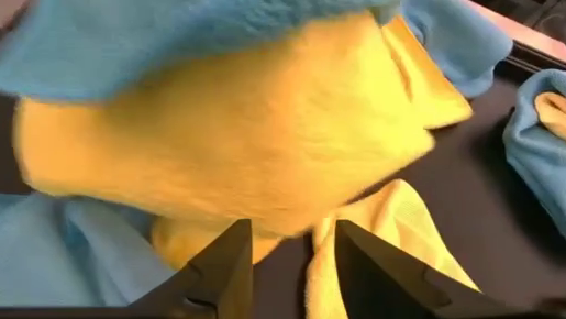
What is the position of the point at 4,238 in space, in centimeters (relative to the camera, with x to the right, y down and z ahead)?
(-13.6, 3.8, 16.3)

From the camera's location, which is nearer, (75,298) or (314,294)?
(75,298)

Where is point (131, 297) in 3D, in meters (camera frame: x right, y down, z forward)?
(-0.074, 0.067, 0.166)

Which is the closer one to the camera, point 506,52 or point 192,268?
point 192,268

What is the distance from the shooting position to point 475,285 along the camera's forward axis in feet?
1.03

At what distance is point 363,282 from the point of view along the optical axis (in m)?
0.08

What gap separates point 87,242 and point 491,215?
1.212 feet

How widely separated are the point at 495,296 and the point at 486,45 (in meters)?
0.26

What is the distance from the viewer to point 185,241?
0.623 ft

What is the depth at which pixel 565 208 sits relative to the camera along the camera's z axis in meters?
0.37

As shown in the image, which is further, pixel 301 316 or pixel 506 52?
pixel 506 52

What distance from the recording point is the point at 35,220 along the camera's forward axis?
0.17 meters

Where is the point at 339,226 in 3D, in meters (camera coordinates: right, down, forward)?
(0.016, 0.019, 0.104)

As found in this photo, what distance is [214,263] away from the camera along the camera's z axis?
72 mm

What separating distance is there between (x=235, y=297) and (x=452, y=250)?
0.30m

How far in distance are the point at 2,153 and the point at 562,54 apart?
2.605ft

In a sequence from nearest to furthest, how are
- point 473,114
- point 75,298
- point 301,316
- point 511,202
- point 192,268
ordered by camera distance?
point 192,268 < point 75,298 < point 301,316 < point 511,202 < point 473,114

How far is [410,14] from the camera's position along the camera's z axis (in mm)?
391

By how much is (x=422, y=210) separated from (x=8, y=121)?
1.091 ft

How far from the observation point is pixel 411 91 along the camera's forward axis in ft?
1.19

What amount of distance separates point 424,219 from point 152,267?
23.1 centimetres

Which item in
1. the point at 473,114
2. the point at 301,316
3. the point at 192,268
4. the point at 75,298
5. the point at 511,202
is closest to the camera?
the point at 192,268

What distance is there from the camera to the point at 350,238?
0.297 feet
